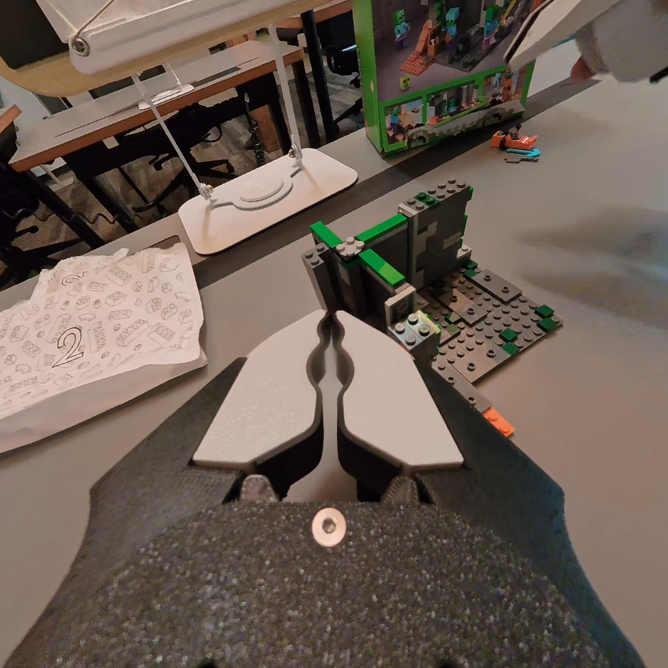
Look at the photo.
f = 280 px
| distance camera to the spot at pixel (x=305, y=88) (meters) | 1.6 |
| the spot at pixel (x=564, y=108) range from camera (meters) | 0.4 |
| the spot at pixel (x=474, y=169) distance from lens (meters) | 0.3 |
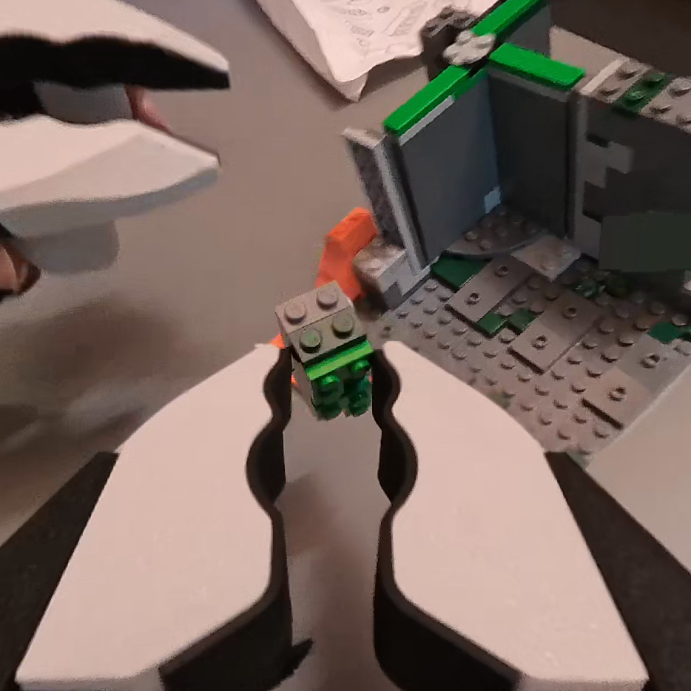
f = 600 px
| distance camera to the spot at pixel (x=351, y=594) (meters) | 0.2 |
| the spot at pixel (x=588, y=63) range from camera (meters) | 0.3 |
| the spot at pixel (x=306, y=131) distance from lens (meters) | 0.3 |
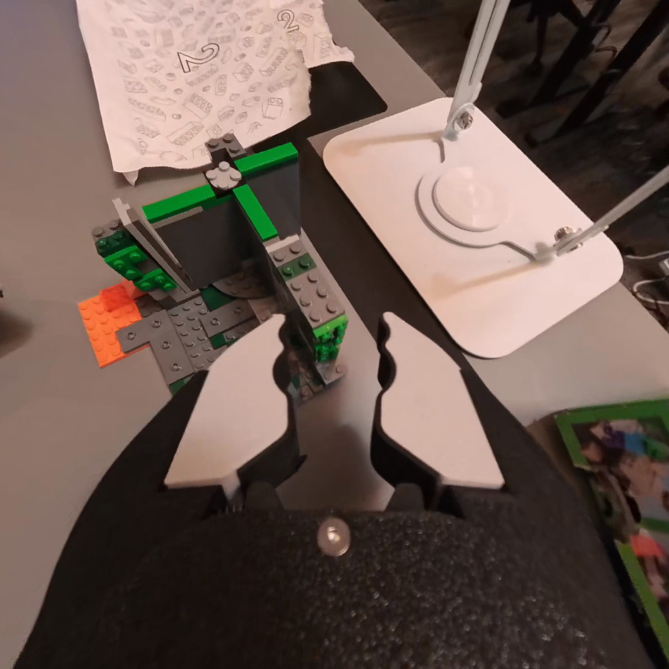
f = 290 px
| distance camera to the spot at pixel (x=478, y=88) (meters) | 0.2 |
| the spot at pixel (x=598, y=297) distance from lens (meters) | 0.2 |
